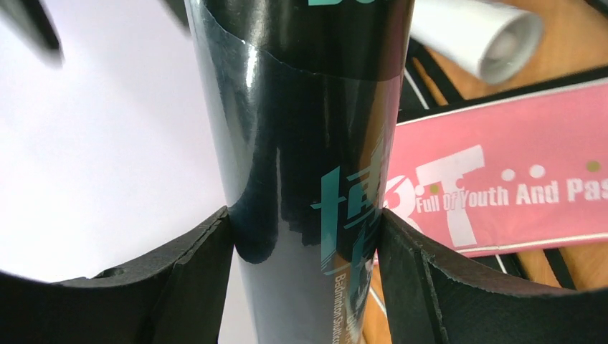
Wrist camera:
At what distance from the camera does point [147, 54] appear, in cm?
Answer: 59.1 cm.
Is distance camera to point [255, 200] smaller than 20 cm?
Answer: Yes.
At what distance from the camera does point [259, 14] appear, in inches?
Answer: 2.5 in.
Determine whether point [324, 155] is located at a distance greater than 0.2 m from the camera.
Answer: No.
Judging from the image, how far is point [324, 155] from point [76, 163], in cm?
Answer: 65.3 cm.
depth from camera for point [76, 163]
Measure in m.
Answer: 0.569 m.
